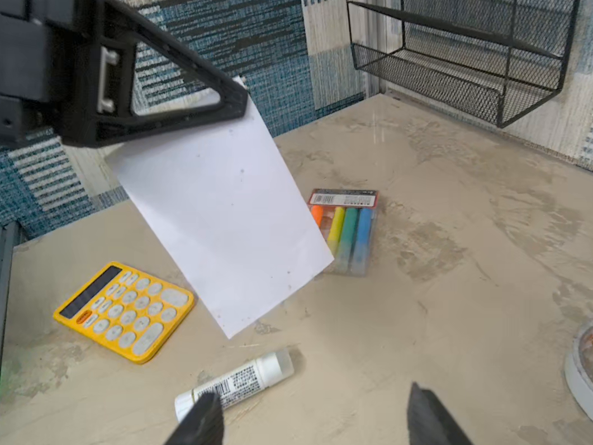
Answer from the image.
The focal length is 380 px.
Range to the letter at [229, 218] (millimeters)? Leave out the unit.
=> 223
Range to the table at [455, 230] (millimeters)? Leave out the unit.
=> 449
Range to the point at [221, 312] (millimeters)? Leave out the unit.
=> 233
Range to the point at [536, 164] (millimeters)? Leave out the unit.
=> 517
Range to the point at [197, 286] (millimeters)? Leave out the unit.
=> 227
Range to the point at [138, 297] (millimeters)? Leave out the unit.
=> 442
